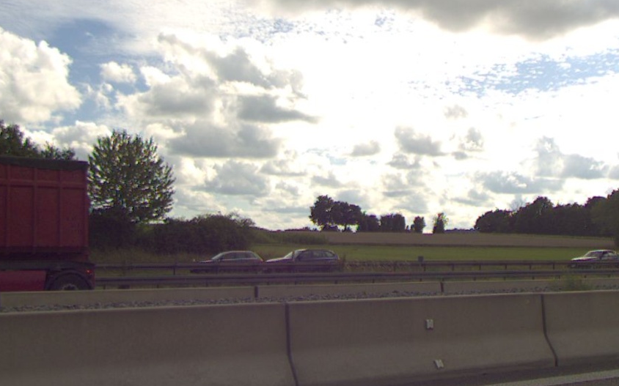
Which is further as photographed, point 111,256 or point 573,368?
point 111,256

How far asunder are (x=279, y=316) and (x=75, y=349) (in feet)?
6.32

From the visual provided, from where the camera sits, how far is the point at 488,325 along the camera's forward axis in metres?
8.21

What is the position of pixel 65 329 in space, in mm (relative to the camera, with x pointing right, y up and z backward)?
(-2007, -1084, -5897)

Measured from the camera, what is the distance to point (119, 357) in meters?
6.12

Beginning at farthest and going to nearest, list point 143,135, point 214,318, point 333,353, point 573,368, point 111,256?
point 143,135 > point 111,256 > point 573,368 > point 333,353 > point 214,318

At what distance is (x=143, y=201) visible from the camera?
19.4 meters

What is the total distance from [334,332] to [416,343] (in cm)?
106

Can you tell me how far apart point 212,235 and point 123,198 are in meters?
32.4

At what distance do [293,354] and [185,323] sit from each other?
1.14 meters

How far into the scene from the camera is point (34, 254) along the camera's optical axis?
60.6ft

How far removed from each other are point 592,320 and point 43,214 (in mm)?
13618

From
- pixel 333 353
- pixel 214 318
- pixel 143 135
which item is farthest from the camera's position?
pixel 143 135

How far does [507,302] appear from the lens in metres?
8.40

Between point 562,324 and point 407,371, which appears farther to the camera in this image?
point 562,324

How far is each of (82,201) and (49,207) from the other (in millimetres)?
827

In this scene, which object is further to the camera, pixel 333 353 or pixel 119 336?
pixel 333 353

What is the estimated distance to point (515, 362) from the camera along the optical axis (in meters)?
8.18

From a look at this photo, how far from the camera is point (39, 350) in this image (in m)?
5.76

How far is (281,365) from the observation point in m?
6.74

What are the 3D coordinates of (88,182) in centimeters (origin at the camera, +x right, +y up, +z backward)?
(-570, 26, -1862)

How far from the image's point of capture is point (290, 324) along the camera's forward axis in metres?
6.93

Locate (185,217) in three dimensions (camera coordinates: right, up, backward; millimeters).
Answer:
(-8858, -1747, -51369)
